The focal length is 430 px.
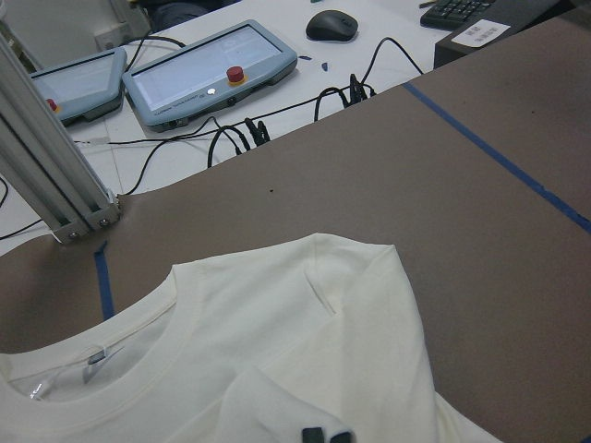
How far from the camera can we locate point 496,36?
0.627m

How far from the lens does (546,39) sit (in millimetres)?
552

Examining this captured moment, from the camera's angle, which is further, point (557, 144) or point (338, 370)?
point (557, 144)

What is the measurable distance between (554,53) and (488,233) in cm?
30.8

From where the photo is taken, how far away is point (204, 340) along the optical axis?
353 millimetres

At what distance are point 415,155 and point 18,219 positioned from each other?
602mm

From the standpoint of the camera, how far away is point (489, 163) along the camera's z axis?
16.81 inches

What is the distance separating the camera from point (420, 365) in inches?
11.74

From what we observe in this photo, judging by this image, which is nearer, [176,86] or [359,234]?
[359,234]

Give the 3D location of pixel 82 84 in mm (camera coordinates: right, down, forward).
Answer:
(-428, -280, 860)

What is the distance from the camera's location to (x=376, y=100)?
1.740 feet

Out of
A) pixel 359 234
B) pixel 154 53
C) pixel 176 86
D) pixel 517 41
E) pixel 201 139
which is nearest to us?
pixel 359 234

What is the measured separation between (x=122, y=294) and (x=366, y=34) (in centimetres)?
70.0

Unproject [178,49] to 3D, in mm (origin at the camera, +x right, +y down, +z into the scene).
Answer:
(-255, -380, 932)

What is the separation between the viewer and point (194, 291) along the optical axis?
0.387 metres

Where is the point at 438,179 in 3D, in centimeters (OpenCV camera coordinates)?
(14.1, -4.4, 42.6)

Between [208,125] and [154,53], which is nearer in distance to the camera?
[208,125]

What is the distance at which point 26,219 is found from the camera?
666 mm

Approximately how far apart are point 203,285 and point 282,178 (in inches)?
5.79

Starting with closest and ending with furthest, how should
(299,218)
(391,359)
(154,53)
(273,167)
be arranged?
(391,359)
(299,218)
(273,167)
(154,53)

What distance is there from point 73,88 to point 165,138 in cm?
28.0

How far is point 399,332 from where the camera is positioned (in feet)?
1.046

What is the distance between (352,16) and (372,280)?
29.47 inches
